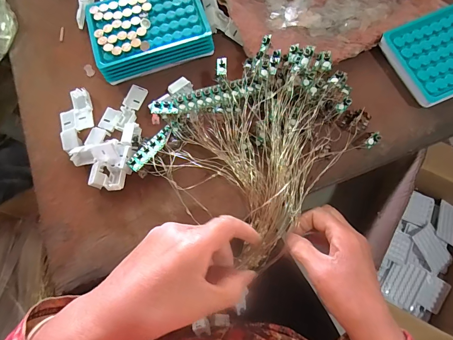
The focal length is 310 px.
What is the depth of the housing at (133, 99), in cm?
35.6
